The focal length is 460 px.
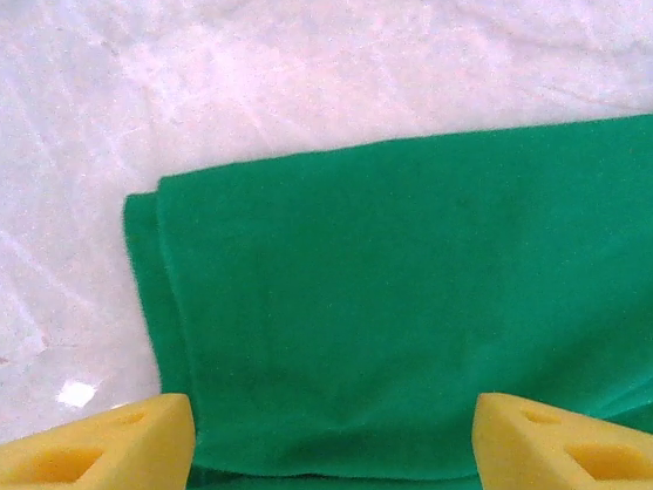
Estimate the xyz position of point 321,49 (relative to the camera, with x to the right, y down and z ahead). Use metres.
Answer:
(-0.001, -0.052, 0.123)

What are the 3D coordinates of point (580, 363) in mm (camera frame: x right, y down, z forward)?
(74, 35, 132)

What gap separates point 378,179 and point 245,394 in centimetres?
6.8

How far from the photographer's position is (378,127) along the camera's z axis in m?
0.127

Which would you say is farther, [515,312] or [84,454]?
[515,312]

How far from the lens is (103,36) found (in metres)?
0.117

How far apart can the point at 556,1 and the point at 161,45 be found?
0.359 ft

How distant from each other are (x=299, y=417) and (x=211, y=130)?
0.082 meters

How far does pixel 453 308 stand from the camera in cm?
12.8

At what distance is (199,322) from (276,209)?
0.037m

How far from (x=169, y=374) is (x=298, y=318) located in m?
0.039

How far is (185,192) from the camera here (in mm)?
121

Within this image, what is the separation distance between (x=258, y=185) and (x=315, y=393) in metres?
0.059

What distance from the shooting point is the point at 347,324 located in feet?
0.414

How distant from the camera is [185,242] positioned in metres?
0.121

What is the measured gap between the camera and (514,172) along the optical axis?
0.127 m

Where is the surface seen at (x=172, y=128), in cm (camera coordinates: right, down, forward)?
(-4.1, -3.1, 12.1)

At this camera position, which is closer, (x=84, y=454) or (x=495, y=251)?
(x=84, y=454)

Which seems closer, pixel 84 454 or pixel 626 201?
pixel 84 454

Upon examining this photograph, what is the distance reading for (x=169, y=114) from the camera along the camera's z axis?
0.121m

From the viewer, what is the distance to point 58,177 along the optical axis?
12.0cm
